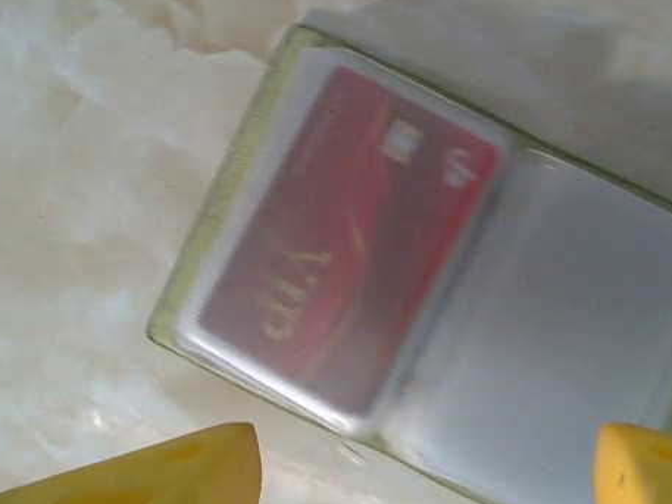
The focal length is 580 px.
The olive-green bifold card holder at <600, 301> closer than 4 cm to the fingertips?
Nope
